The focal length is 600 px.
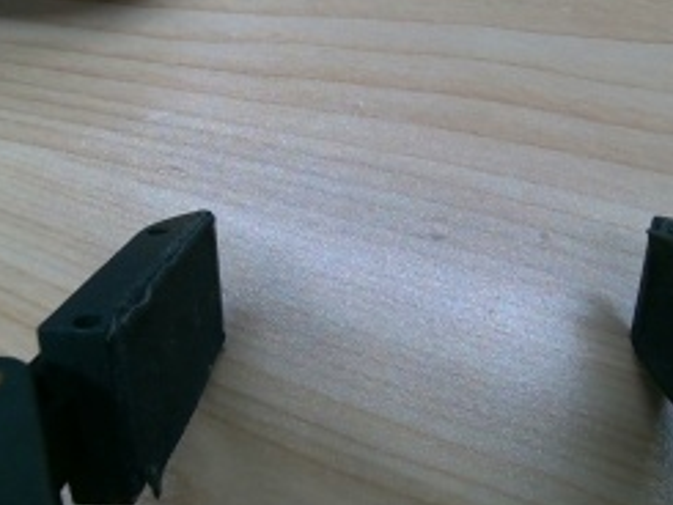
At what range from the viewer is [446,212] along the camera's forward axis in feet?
0.373

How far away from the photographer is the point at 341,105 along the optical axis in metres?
0.127

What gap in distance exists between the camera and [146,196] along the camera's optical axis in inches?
4.69

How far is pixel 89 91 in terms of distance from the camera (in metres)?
0.132

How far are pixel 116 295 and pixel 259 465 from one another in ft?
0.138

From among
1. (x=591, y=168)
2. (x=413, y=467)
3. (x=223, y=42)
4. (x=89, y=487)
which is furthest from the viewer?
(x=223, y=42)

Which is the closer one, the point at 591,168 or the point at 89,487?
the point at 89,487

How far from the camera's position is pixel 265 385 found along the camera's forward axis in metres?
0.101

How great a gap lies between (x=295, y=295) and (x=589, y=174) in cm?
6.3

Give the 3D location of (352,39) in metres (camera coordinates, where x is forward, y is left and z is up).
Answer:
(0.135, -0.004, 0.049)

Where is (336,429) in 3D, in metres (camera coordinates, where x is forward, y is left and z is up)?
(0.097, 0.000, -0.028)

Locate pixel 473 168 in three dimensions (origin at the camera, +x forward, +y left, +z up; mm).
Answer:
(118, -28, 17)

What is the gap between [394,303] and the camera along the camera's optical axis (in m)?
0.106

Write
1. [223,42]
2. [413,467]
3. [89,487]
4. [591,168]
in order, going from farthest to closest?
1. [223,42]
2. [591,168]
3. [413,467]
4. [89,487]

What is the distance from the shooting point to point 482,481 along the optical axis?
0.304 feet

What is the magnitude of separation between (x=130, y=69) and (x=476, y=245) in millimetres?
85

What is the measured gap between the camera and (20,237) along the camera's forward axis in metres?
0.117

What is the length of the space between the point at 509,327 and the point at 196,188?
65 mm

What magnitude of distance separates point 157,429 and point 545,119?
96 millimetres

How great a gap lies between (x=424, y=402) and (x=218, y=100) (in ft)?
0.250

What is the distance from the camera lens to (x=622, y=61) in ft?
0.421

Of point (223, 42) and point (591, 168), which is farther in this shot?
point (223, 42)

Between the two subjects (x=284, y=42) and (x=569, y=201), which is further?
(x=284, y=42)
